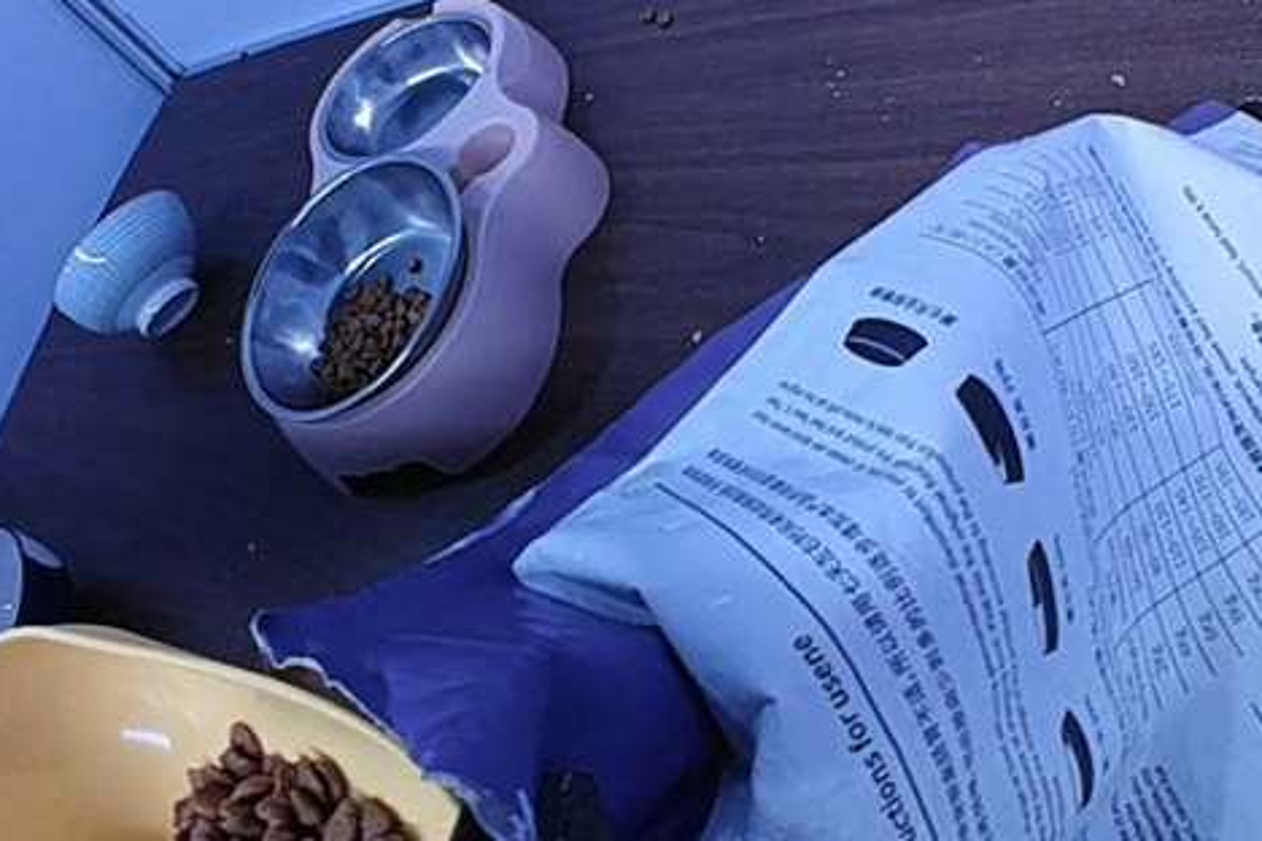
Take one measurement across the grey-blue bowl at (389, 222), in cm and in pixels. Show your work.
Actual size ~ 13.8 cm
Edges: (259, 400), (449, 179)
Size in the image = sqrt((449 - 259)**2 + (400 - 179)**2) = 291 px
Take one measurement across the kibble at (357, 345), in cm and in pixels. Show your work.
Actual size ~ 6.2 cm
Edges: (324, 392), (398, 289)
Size in the image = sqrt((398 - 324)**2 + (392 - 289)**2) = 127 px
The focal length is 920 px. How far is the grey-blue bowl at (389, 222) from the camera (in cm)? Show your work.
Distance from the camera = focal length * actual size / size in the image = 920 * 13.8 / 291 = 43.6 cm
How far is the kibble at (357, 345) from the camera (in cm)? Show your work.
Distance from the camera = focal length * actual size / size in the image = 920 * 6.2 / 127 = 44.9 cm
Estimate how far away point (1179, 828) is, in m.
0.136
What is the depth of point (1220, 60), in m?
0.310
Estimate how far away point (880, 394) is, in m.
0.136
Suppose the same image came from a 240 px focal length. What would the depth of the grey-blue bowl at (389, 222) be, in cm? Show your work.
Distance from the camera = focal length * actual size / size in the image = 240 * 13.8 / 291 = 11.4 cm
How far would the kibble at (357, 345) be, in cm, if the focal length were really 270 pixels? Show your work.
Distance from the camera = focal length * actual size / size in the image = 270 * 6.2 / 127 = 13.2 cm
